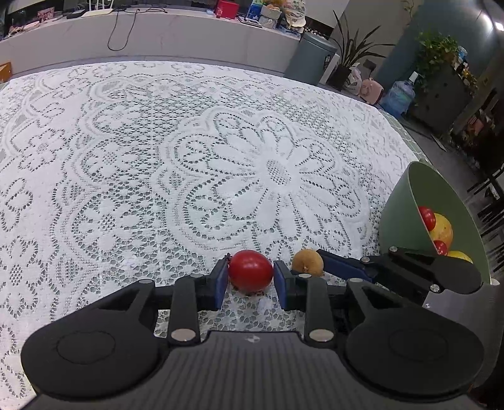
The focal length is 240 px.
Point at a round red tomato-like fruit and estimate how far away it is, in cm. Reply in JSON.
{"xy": [250, 270], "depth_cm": 14.9}
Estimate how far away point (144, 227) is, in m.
0.174
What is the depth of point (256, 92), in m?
0.358
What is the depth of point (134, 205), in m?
0.180
